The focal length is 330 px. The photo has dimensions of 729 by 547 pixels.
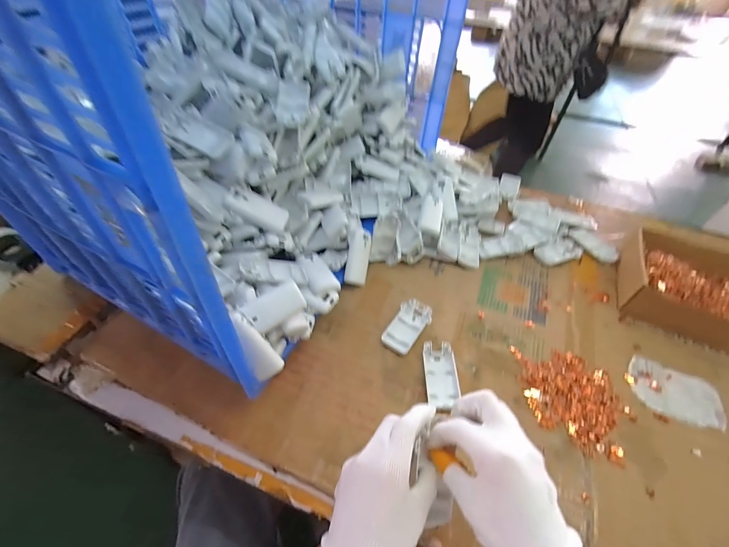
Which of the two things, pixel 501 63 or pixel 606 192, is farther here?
pixel 606 192

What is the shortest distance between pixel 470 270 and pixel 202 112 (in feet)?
1.659

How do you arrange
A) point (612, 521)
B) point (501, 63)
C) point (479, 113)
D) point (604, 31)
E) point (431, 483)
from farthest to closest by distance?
point (479, 113) > point (501, 63) > point (604, 31) > point (612, 521) > point (431, 483)

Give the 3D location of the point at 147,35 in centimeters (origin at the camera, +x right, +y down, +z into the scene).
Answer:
(-33.4, -36.6, 50.0)

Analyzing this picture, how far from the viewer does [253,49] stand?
52.9 cm

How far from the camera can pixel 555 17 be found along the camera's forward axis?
114.6 cm

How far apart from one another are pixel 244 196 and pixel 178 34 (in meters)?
0.296

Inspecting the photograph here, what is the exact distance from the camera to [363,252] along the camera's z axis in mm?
558

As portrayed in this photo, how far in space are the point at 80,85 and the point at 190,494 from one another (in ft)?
2.013

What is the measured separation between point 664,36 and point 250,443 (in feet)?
8.212

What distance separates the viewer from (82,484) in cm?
134.6

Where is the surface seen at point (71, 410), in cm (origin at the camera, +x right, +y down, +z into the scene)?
(-112.9, 53.0, 125.6)

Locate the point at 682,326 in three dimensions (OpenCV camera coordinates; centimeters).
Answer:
(50.2, 8.4, 51.4)

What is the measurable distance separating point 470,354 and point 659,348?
296mm

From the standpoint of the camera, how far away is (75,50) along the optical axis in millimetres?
430

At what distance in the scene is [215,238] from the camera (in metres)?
0.465

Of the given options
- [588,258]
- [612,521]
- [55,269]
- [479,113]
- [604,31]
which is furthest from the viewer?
[479,113]

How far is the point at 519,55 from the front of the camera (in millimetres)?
1272

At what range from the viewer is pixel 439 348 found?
499 millimetres

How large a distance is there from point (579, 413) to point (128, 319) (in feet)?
2.215

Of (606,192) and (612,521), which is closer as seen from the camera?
(612,521)

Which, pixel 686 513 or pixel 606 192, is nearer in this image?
pixel 686 513

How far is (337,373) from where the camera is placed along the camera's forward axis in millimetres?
469
